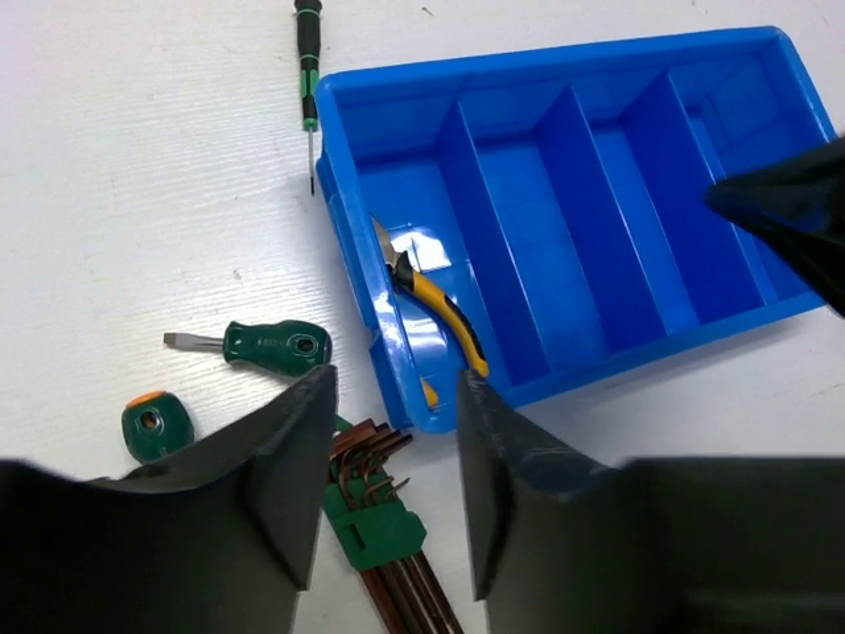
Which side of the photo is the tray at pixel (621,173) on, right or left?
right
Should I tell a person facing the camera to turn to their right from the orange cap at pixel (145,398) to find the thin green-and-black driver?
no
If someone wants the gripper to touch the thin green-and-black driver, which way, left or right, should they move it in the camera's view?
left
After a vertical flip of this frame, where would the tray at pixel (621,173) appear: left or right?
right
